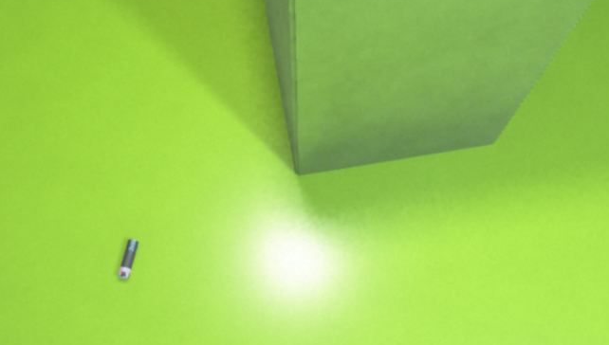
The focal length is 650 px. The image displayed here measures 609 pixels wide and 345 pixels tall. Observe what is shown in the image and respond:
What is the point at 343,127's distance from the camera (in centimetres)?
77.3

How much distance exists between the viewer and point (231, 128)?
926mm

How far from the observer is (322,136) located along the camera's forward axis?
2.578ft

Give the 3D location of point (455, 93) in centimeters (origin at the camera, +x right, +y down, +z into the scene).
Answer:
(17.2, -9.0, 73.9)

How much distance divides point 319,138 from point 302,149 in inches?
1.27

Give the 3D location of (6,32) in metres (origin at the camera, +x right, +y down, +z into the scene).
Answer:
(-0.449, -0.211, 0.982)

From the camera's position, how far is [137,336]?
0.82 metres

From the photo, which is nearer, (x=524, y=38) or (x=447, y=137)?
(x=524, y=38)

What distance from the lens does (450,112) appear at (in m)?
0.79

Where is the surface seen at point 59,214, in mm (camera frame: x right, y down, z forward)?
(-331, 57, 880)

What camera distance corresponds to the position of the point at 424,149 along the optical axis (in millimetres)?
889

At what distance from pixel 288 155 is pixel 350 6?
39.1cm

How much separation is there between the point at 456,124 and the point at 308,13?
34.9 centimetres

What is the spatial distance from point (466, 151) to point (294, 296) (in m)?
0.32

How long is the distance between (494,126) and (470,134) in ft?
0.11

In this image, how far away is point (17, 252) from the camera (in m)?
0.86

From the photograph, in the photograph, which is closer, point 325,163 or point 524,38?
point 524,38

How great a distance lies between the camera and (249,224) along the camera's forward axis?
87.6 centimetres

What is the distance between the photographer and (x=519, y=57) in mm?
683

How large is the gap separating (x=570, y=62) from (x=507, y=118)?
0.685 ft
